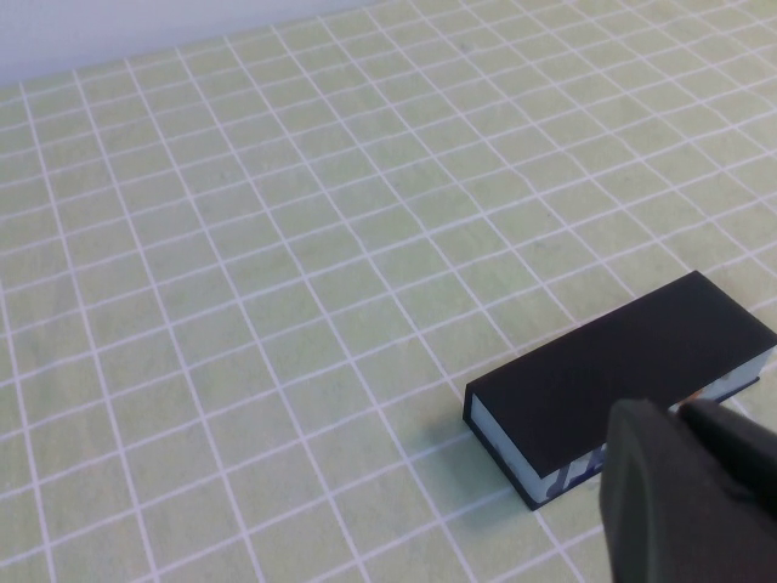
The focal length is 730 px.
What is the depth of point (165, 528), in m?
0.40
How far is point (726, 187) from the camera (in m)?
0.57
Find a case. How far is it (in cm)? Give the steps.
Location: (619, 383)
Opposite edges: (490, 453), (742, 307)
Size in pixels = sqrt((742 - 490)^2 + (453 - 307)^2) = 291 px
Real size: about 17.5 cm
Depth = focal length * real size / size in pixels = 730 * 17.5 / 291 = 43.9 cm
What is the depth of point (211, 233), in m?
0.55
